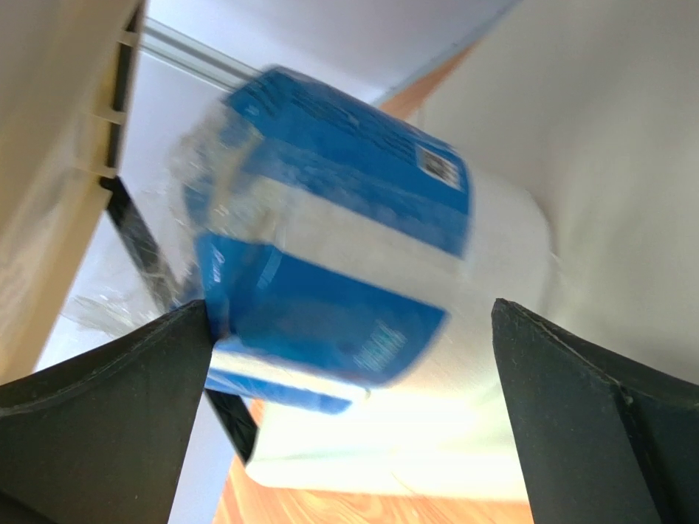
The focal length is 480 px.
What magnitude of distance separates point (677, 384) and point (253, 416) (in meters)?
0.408

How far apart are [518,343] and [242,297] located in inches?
2.94

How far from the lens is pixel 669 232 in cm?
13.7

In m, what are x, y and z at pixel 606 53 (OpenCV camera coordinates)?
(0.102, -0.083, 0.187)

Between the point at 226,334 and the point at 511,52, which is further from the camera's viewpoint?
the point at 511,52

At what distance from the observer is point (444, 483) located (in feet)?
0.635

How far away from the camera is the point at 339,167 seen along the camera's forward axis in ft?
0.456

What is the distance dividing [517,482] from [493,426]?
0.020m

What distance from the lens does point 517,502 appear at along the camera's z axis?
0.176m

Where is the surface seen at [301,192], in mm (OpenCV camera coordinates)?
(-13, -19, 132)

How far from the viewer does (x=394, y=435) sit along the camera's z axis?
22.6 centimetres

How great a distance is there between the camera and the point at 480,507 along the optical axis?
0.200m

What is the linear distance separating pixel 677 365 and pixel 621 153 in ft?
0.252

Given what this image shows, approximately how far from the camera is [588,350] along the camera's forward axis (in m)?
0.100

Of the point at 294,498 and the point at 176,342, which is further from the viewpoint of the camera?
the point at 294,498

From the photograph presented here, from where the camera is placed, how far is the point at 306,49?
495 millimetres

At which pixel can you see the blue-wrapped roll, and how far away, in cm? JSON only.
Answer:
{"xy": [329, 272], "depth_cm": 13.3}
